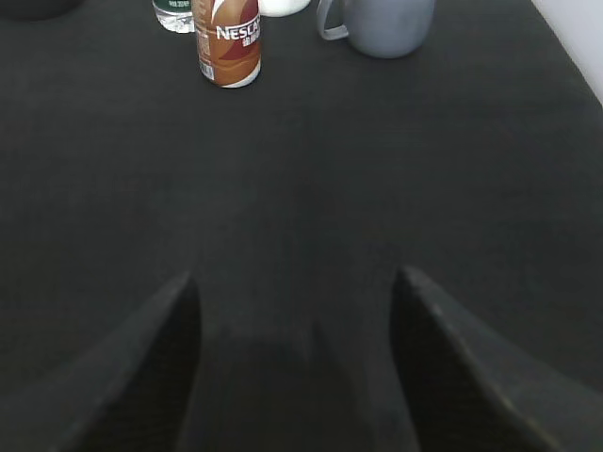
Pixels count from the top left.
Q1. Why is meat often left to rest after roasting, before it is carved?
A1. Resting helps the meat keep more of its juices when it is cut.

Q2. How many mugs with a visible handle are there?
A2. There is one mug with a visible handle.

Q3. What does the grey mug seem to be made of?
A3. It seems to be made of ceramic.

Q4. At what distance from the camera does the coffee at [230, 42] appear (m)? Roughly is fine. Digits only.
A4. 0.35

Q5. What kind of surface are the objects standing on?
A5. They are standing on a flat, black tabletop.

